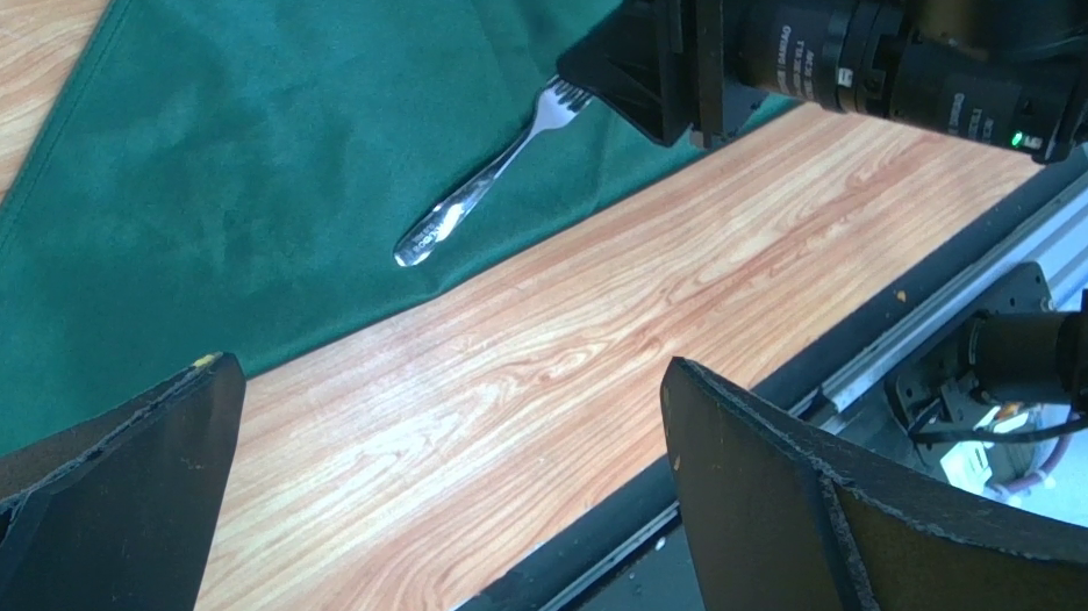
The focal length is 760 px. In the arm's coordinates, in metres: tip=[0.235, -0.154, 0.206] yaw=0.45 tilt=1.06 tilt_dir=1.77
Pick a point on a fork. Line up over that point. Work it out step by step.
Fork: pixel (565, 100)
Going straight down, the gripper lands at: (264, 373)
Error right in the image ≈ 0.145 m
Error up in the image ≈ 0.143 m
Image right, in the arm's axes = (cos(yaw), sin(yaw)) = (cos(0.45), sin(0.45)) = (0.900, 0.435)
Image up, in the arm's axes = (-sin(yaw), cos(yaw)) = (-0.435, 0.900)
Move = error right × image right + error up × image up = 0.145 × (0.900, 0.435) + 0.143 × (-0.435, 0.900) = (0.068, 0.192) m
Target = tip + move = (0.235, -0.154) + (0.068, 0.192) = (0.303, 0.038) m
Length of the move = √(0.068² + 0.192²) = 0.204 m
Lined up to begin with (within 0.02 m)? 0.204 ≥ 0.02, so no
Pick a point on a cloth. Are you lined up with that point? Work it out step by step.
Cloth: pixel (353, 4)
Going straight down, the gripper lands at: (264, 373)
Error right in the image ≈ 0.032 m
Error up in the image ≈ 0.174 m
Image right, in the arm's axes = (cos(yaw), sin(yaw)) = (cos(0.45), sin(0.45)) = (0.900, 0.435)
Image up, in the arm's axes = (-sin(yaw), cos(yaw)) = (-0.435, 0.900)
Move = error right × image right + error up × image up = 0.032 × (0.900, 0.435) + 0.174 × (-0.435, 0.900) = (-0.047, 0.171) m
Target = tip + move = (0.235, -0.154) + (-0.047, 0.171) = (0.188, 0.017) m
Length of the move = √((-0.047)² + 0.171²) = 0.177 m
Lined up (within 0.02 m)? 0.177 ≥ 0.02, so no
